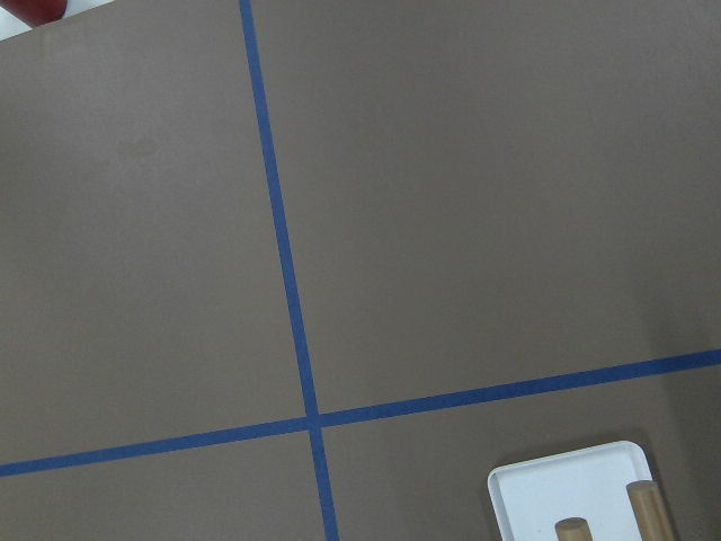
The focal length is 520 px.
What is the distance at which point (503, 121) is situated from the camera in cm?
39.9

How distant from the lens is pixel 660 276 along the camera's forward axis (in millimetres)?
365

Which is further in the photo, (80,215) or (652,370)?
(80,215)

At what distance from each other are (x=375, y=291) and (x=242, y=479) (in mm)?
180

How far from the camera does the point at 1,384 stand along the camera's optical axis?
0.461m

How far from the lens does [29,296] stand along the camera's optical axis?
1.526ft

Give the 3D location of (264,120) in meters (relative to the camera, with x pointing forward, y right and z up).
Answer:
(0.438, -0.081, 0.128)

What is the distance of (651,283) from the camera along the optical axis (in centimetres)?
36.5

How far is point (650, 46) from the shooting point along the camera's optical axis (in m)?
0.383

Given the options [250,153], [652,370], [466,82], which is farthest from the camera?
[250,153]

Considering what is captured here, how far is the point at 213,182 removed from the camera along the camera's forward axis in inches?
17.39

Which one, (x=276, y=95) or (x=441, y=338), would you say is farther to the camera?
(x=276, y=95)

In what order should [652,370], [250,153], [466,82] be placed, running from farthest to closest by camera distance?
[250,153], [466,82], [652,370]

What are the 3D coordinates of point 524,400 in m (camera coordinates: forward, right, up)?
(0.374, 0.116, -0.091)

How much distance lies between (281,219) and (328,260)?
0.175 feet

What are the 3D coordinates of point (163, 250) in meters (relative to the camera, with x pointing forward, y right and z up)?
(0.444, -0.167, 0.019)

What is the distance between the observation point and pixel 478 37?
1.345 feet

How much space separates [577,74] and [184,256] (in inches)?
13.43

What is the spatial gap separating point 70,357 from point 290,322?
0.200 m

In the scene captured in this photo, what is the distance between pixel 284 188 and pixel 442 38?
0.173 metres

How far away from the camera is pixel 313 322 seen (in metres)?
0.411

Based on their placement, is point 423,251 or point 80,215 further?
point 80,215

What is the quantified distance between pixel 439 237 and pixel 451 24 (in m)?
0.171
